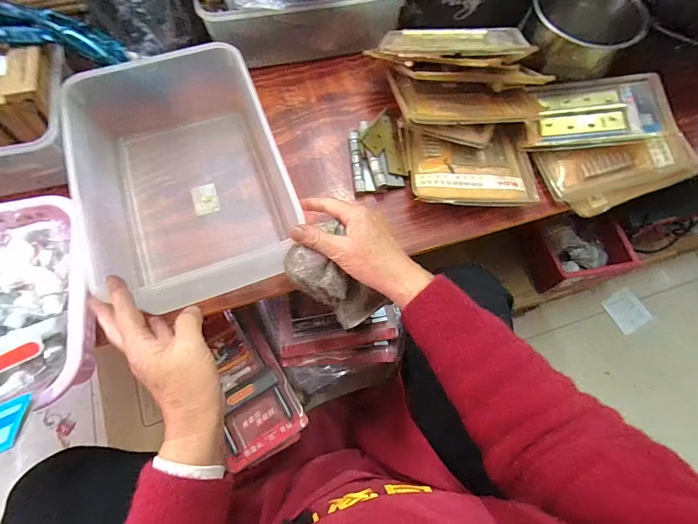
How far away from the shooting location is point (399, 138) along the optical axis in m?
0.528

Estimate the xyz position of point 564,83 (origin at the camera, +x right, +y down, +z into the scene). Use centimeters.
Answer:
(31.4, -26.0, 53.7)

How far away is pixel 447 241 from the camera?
494mm

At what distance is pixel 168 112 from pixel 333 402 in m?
0.566

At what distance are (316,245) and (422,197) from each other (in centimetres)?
17.4

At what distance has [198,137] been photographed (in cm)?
54.0

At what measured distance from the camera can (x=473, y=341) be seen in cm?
32.8

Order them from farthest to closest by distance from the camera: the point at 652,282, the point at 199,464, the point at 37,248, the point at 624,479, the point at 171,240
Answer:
the point at 652,282
the point at 171,240
the point at 37,248
the point at 199,464
the point at 624,479

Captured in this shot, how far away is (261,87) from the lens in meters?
0.577

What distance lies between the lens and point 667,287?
1.088 metres

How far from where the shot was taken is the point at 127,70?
0.484m

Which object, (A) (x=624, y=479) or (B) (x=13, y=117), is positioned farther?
(B) (x=13, y=117)

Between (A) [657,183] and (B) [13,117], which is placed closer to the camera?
(B) [13,117]

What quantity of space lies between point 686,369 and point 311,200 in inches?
51.96

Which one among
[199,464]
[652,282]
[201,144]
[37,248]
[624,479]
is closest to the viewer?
[624,479]

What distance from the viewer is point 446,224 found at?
496 mm

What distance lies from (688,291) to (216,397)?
4.305 feet

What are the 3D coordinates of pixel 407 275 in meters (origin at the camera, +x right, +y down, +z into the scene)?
(0.055, 0.013, 0.350)

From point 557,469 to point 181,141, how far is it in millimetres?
580

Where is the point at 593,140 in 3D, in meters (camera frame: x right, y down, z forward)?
(0.326, -0.162, 0.491)

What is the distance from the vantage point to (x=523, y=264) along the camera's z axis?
71.2 cm

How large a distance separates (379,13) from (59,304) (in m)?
0.578

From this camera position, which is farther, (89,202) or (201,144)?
(201,144)
